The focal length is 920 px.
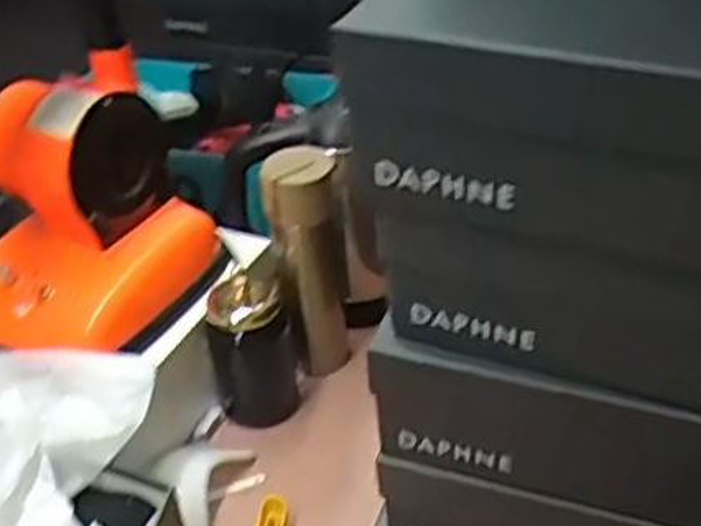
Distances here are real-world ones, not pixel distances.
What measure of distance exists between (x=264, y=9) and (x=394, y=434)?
91.4cm

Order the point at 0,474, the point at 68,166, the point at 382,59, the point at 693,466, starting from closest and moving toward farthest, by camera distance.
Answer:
the point at 382,59 → the point at 693,466 → the point at 0,474 → the point at 68,166

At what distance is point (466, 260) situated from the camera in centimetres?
48.2

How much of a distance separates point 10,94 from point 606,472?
57.6cm

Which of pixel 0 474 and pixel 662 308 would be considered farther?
pixel 0 474

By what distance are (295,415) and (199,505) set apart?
0.485 ft

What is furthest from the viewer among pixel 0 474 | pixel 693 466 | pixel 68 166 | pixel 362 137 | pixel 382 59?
pixel 68 166

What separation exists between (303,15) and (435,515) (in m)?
0.897

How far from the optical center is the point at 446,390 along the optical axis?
0.544 metres

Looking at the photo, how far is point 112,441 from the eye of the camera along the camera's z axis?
730 mm

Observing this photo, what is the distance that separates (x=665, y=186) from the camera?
0.396 metres

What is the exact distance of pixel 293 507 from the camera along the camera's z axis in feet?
2.644

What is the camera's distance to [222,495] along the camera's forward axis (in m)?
0.823

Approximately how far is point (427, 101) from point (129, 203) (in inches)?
17.87

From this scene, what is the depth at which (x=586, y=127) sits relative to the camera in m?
0.406

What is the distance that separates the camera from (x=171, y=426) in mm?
853

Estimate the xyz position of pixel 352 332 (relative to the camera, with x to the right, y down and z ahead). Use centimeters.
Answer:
(0.3, 7.4, 97.5)

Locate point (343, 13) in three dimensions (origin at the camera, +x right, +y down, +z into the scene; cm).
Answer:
(-1.1, -37.1, 137.4)

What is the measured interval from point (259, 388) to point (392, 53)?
0.512m

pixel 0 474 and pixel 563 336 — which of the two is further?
pixel 0 474

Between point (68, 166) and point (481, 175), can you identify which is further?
point (68, 166)

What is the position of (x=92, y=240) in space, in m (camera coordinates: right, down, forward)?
(-0.225, -0.019, 0.808)

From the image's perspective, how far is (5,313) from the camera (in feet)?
2.708
